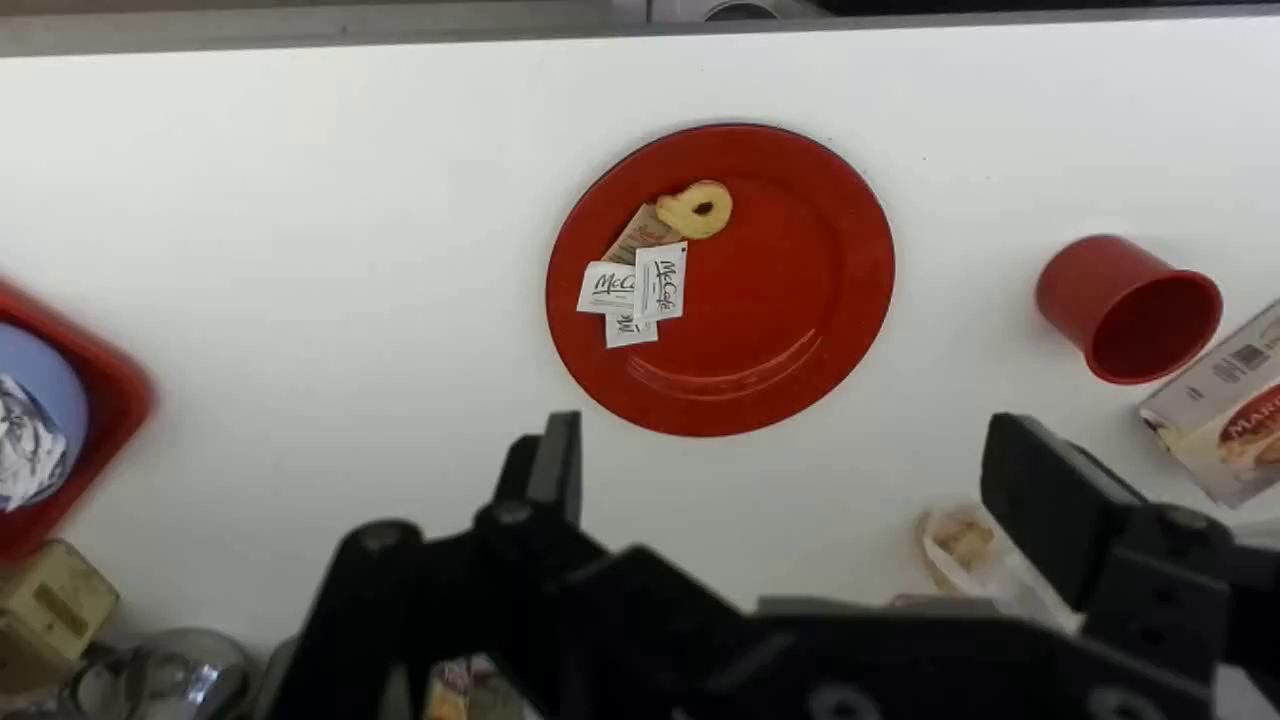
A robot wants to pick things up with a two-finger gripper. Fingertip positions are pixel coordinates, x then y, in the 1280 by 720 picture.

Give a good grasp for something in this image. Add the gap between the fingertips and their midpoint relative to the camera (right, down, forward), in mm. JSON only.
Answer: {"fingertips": [[805, 281], [911, 275]], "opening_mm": 83, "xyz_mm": [170, -64, 571]}

